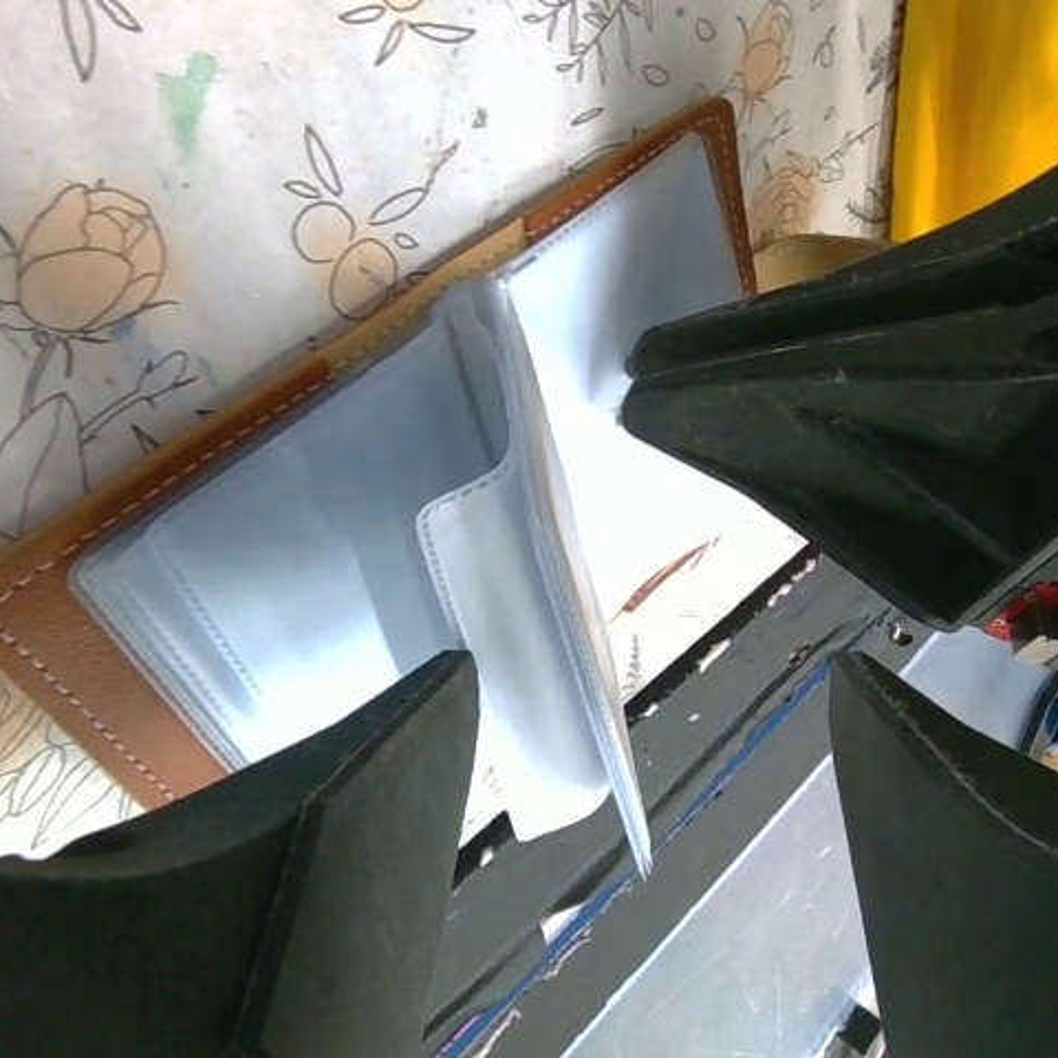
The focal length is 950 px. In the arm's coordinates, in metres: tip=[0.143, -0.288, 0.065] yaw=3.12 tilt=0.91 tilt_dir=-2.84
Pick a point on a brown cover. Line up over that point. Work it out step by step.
Brown cover: pixel (25, 618)
Spot straight below the gripper: (556, 601)
Error right in the picture ≈ -0.066 m
Error up in the picture ≈ 0.024 m
Picture right, in the arm's axes = (cos(yaw), sin(yaw)) = (cos(3.12), sin(3.12)) = (-1.000, 0.022)
Picture up, in the arm's axes = (-sin(yaw), cos(yaw)) = (-0.022, -1.000)
Move = error right × picture right + error up × picture up = -0.066 × (-1.000, 0.022) + 0.024 × (-0.022, -1.000) = (0.065, -0.025) m
Goal = tip + move = (0.143, -0.288) + (0.065, -0.025) = (0.208, -0.313) m
Length of the move = √(0.065² + (-0.025)²) = 0.070 m
Lined up already (within 0.02 m)? 0.070 ≥ 0.02, so no
